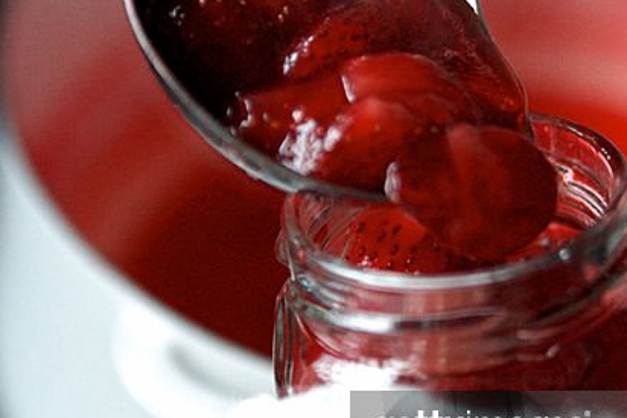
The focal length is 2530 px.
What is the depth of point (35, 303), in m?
0.568
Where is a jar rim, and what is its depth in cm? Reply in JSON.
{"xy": [512, 271], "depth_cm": 40.9}
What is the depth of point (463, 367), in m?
0.417
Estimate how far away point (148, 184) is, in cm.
69.3
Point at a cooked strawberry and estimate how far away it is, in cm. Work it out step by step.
Pixel: (475, 189)
Endpoints: (388, 171), (553, 205)
Size in pixels = sqrt((553 - 388)^2 + (205 - 171)^2) = 168 px
True size: about 2.8 cm
Depth = focal length * true size / size in pixels = 2530 * 2.8 / 168 = 42.2 cm
